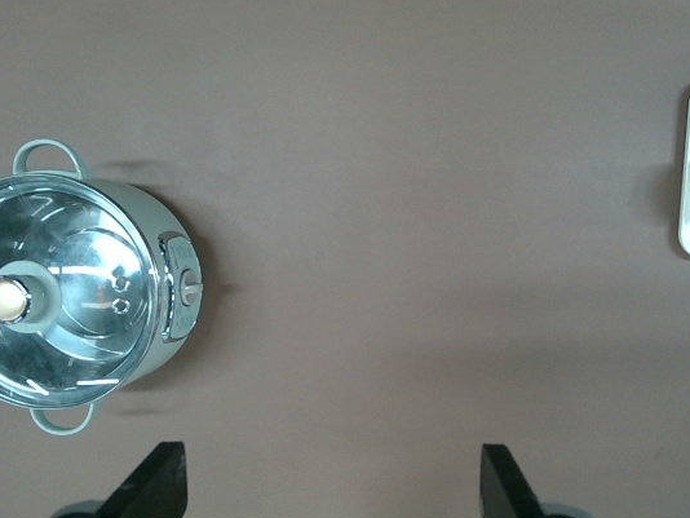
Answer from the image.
straight-line distance the spot at pixel [229, 386] to the spot at pixel [675, 79] (inches): 26.6
distance from the spot at pixel [585, 185] to the spot at pixel [185, 423] (inches): 23.5
real distance the spot at pixel [451, 17] to the spot at pixel [517, 231] (inches): 10.7
